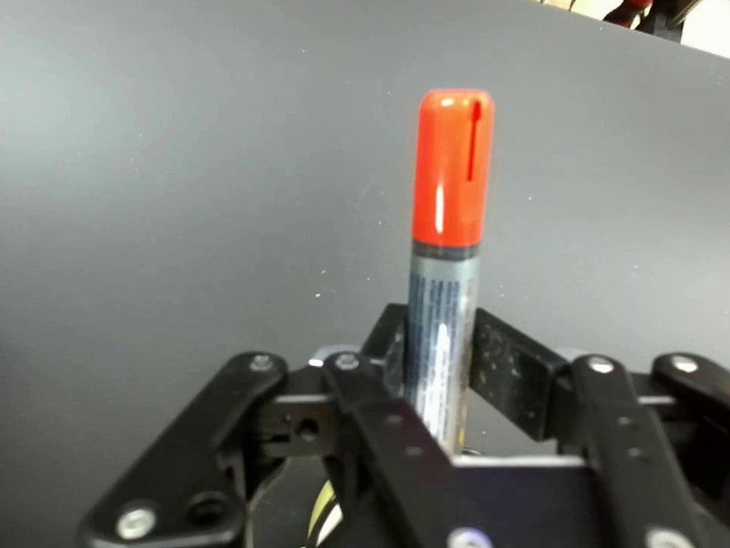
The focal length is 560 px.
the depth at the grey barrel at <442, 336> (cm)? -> 14.8 cm
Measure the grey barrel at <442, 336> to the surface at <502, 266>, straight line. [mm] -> 169 mm
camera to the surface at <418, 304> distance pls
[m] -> 0.148 m
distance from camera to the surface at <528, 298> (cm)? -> 30.4 cm
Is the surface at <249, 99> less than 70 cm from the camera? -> Yes
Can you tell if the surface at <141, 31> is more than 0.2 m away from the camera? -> Yes
